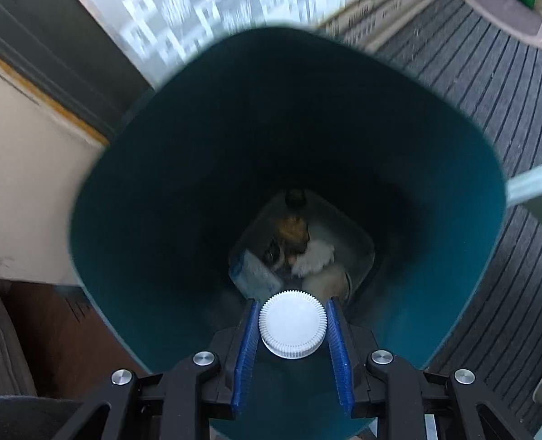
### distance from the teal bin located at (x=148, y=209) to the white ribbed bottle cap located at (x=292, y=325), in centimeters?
17 centimeters

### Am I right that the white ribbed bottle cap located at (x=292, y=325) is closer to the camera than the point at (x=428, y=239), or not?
yep

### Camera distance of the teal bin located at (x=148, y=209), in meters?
0.22 meters

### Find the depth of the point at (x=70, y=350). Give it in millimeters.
650 millimeters

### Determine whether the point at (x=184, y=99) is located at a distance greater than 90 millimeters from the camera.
yep

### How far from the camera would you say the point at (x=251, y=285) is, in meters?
0.38 meters

